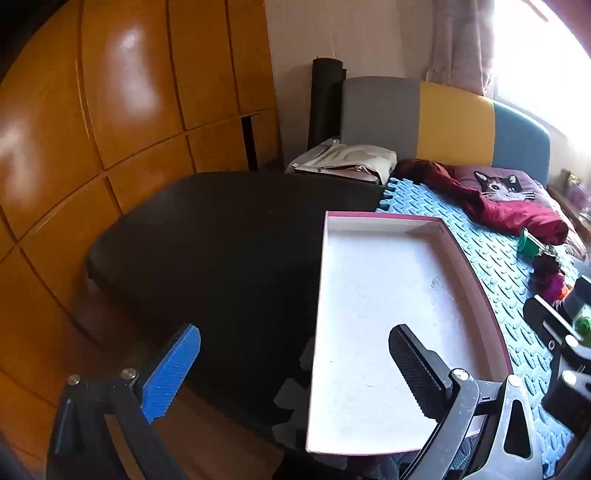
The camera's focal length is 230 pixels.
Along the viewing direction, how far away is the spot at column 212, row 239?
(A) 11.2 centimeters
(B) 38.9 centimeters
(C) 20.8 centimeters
B
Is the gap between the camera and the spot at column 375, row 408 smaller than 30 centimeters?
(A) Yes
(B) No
A
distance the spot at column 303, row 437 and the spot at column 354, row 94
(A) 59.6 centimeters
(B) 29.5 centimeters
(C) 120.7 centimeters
C
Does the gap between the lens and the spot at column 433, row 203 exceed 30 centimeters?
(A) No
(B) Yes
B
